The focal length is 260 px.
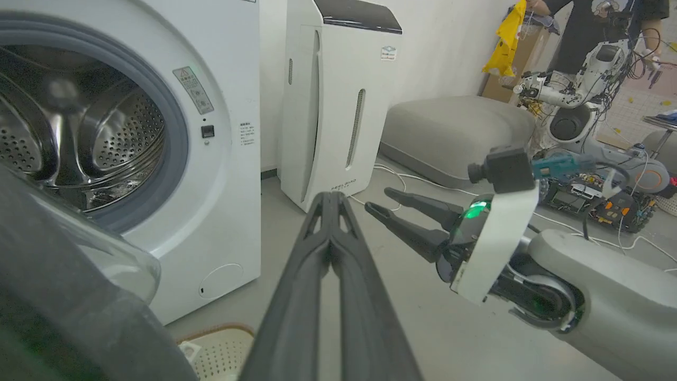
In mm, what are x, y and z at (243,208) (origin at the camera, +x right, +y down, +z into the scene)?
(-209, 56, 588)

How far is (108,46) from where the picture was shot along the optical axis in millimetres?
324

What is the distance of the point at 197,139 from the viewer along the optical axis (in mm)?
464

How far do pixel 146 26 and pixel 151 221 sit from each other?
331 mm

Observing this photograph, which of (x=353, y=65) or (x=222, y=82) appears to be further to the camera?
(x=353, y=65)

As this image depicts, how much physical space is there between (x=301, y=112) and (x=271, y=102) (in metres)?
0.220

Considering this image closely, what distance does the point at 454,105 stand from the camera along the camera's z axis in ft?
5.446

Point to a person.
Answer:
(593, 21)

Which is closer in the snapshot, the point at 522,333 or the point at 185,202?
the point at 185,202

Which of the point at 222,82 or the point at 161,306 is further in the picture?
the point at 161,306

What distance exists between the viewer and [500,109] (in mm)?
1736

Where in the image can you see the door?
[63, 297]

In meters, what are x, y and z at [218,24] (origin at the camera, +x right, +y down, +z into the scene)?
(-0.177, -0.242, 0.381)

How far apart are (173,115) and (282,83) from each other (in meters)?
0.690

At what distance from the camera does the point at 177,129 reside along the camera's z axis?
436mm

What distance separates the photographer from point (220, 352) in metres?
0.530

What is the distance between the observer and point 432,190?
51.97 inches

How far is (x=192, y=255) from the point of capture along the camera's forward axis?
56.0 cm

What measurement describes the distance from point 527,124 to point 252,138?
1728mm
